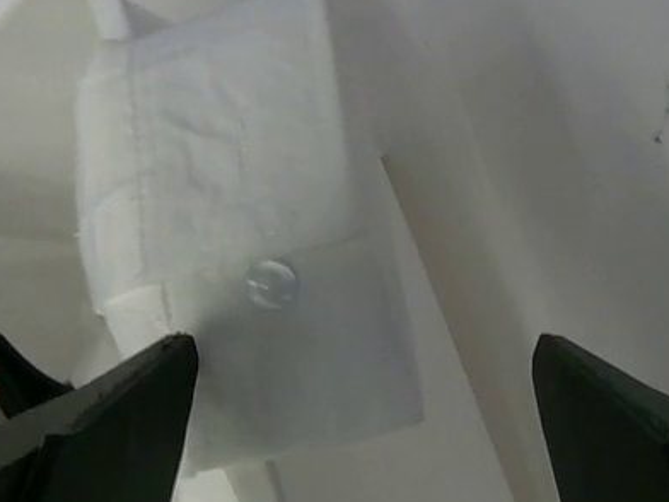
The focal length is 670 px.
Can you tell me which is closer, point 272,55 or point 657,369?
point 272,55

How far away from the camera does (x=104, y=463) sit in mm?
100

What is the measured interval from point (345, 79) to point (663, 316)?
152 mm

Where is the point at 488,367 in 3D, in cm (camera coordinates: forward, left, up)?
(27.0, -6.3, -4.8)

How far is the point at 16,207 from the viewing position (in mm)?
348

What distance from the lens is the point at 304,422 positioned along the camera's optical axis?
14.4 cm

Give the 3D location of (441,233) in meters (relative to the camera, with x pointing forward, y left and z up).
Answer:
(0.283, -0.046, 0.008)

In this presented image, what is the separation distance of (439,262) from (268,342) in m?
0.150

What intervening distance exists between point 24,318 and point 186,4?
0.659 feet

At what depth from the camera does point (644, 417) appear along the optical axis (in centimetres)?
9.2

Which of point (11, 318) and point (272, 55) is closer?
point (272, 55)

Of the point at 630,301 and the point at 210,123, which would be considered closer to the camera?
the point at 210,123

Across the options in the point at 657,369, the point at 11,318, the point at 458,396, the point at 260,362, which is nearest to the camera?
the point at 260,362

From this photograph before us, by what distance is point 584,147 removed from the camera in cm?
24.8

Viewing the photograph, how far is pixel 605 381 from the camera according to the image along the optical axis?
0.107 metres

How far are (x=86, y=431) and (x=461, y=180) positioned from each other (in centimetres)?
21.0

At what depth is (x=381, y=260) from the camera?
0.471 feet

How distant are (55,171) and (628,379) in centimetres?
30.4

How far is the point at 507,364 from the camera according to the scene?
0.871 ft

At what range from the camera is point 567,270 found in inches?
9.88

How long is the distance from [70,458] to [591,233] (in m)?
0.207

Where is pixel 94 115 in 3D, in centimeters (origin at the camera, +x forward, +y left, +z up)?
(17.1, 6.0, 3.4)

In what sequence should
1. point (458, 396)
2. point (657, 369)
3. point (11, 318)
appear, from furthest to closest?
point (11, 318), point (458, 396), point (657, 369)
